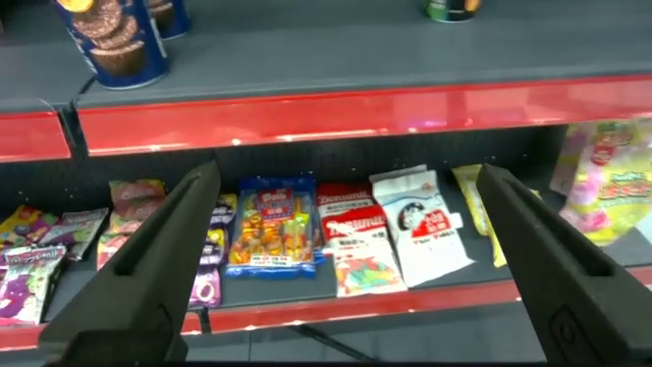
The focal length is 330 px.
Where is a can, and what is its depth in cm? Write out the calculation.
Location: (109, 24)
Opposite edges: (81, 52), (150, 17)
Apparent span = sqrt((150 - 81)^2 + (52 - 17)^2) = 77 px
Real span ≈ 6.4 cm
Distance from the camera = focal length * real span / apparent span = 330 * 6.4 / 77 = 27.4 cm
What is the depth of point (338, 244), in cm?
62.3
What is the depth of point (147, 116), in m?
0.282
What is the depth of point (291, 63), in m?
0.322
